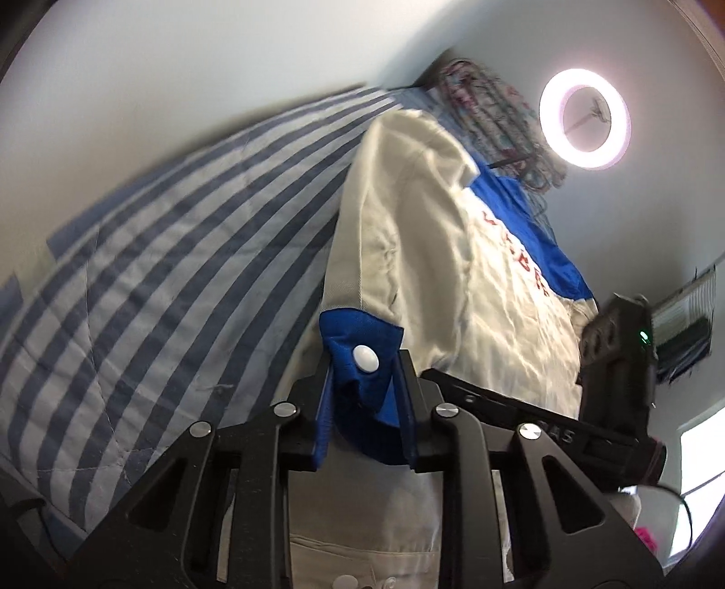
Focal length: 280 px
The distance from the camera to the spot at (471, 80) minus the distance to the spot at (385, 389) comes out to 74.9 cm.
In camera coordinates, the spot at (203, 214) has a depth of 15.0 cm.
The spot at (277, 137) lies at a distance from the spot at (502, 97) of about 114.6 cm.
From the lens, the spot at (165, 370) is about 10.5 cm away.
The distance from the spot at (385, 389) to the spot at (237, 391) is 7.2 cm.
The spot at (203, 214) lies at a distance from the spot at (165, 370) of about 9.5 cm.
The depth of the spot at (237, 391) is 12.3 cm.
